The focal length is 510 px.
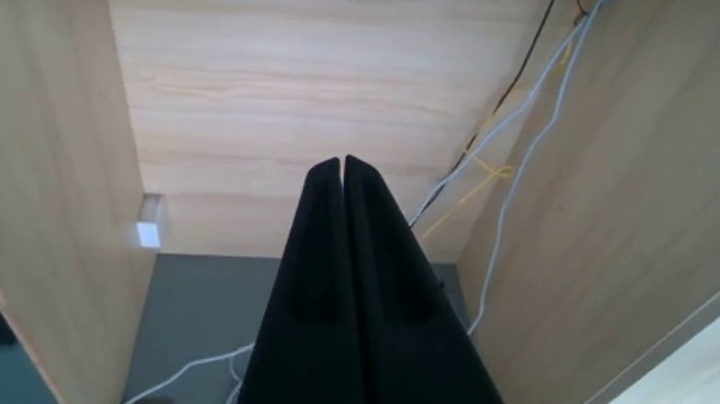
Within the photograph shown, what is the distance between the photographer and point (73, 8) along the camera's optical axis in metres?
0.622

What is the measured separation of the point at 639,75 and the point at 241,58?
566 millimetres

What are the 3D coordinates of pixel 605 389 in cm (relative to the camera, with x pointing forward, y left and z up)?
(74.6, -32.6, -25.2)

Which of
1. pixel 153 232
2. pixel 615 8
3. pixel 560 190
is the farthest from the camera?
pixel 153 232

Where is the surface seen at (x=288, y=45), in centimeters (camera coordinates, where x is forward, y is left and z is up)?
(82.2, 11.5, 24.7)

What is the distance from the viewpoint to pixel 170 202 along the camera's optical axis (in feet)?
3.418

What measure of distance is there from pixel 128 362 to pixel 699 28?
3.378 ft

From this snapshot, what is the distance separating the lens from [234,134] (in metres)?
0.935

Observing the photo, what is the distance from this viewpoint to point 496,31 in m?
0.844

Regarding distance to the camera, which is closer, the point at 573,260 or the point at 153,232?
the point at 573,260

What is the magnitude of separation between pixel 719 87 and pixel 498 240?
0.499 metres

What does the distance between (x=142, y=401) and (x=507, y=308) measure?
705 millimetres

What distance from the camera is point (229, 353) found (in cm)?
103.9

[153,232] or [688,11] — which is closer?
[688,11]

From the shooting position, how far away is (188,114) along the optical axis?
89.3 cm

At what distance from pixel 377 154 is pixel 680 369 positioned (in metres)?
0.563

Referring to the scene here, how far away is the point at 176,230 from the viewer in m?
1.103

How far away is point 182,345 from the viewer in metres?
1.029

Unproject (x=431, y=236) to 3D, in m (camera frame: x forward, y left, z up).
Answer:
(1.177, -0.154, -0.079)

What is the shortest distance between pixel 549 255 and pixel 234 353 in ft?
2.033

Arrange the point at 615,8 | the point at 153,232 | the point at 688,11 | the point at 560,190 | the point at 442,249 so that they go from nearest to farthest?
the point at 688,11
the point at 615,8
the point at 560,190
the point at 153,232
the point at 442,249

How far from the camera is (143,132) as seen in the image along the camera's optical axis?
35.84 inches
